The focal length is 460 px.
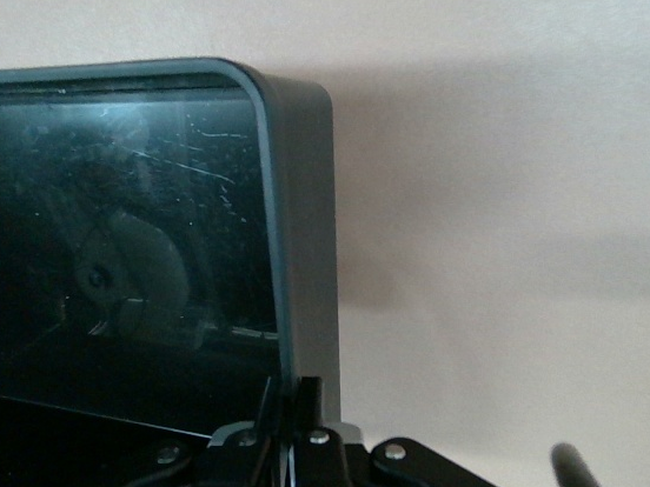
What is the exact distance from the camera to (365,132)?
258 millimetres

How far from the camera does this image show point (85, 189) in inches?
10.12

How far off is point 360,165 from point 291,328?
0.482 feet

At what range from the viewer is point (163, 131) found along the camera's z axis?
231 millimetres

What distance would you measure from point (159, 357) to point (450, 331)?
0.608 ft

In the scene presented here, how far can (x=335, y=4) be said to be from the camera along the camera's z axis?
23.9 centimetres

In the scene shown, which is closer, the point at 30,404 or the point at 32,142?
the point at 32,142

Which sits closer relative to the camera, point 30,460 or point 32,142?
point 32,142

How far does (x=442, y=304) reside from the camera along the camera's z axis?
0.931 ft

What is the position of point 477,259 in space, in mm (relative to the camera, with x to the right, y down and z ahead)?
(90, 9, 268)

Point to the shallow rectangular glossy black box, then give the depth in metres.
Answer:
[299, 247], 0.147 metres

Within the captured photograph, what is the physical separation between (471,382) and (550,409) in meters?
0.05

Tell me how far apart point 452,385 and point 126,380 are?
21.4 centimetres

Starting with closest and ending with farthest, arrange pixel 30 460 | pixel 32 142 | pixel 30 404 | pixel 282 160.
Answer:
pixel 282 160 < pixel 32 142 < pixel 30 460 < pixel 30 404

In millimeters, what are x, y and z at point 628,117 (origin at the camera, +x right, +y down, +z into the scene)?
(149, -62, 221)

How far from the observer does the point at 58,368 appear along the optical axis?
30.6 centimetres

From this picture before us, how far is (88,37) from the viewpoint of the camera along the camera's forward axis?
0.28m

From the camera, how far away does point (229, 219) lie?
0.800ft
